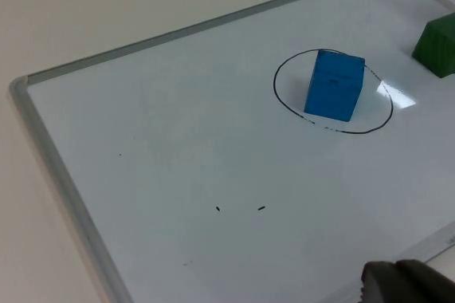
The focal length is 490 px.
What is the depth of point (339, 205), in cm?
46.0
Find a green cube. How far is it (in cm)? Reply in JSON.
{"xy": [437, 45], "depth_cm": 56.7}
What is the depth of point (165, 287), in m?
0.401
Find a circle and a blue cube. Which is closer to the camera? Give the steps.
Circle: pixel (288, 104), depth ≈ 54.6 cm
Blue cube: pixel (333, 85), depth ≈ 49.4 cm
Depths: 49.4 < 54.6
Closer to the camera: blue cube
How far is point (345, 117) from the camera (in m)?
0.521
